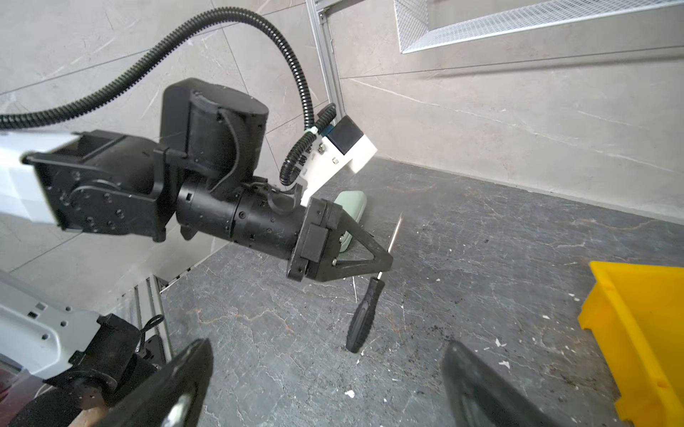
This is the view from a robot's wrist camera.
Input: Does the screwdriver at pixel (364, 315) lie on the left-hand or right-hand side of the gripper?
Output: right
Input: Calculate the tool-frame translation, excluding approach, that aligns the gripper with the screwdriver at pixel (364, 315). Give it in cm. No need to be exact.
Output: right by 4 centimetres, then down by 11 centimetres
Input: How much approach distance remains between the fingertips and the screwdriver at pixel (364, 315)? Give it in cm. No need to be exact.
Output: 11 centimetres
